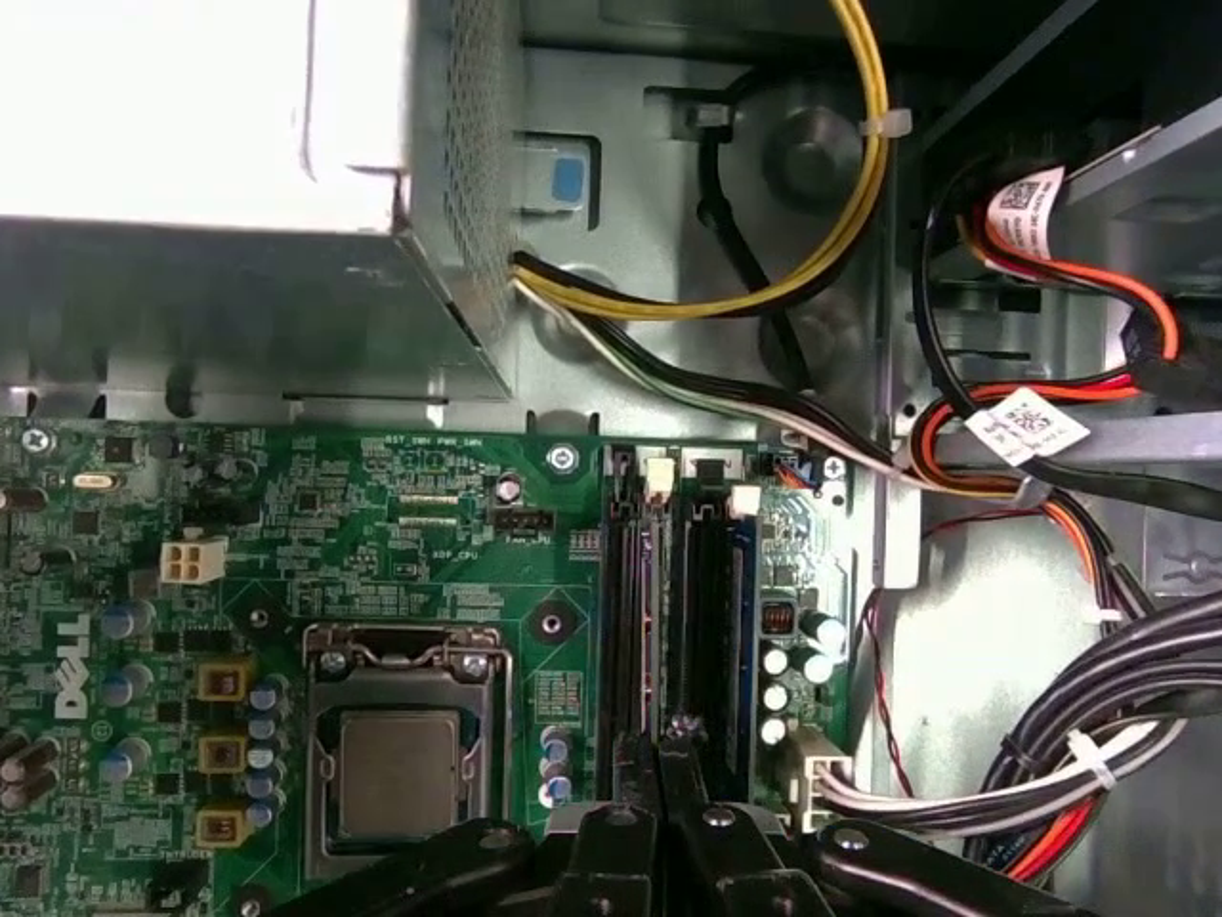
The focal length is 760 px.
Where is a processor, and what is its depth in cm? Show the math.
Location: (394, 774)
Opposite edges: (338, 777), (457, 777)
Size in the image = 457 - 338 = 119 px
Physical size ≈ 3.0 cm
Depth = focal length * physical size / size in the image = 760 * 3.0 / 119 = 19.2 cm
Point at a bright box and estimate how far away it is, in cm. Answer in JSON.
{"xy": [191, 115], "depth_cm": 5.6}
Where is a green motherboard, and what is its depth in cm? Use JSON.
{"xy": [344, 535], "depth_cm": 19.6}
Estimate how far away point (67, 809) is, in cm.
19.0
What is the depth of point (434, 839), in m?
0.101
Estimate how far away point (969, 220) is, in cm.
16.7
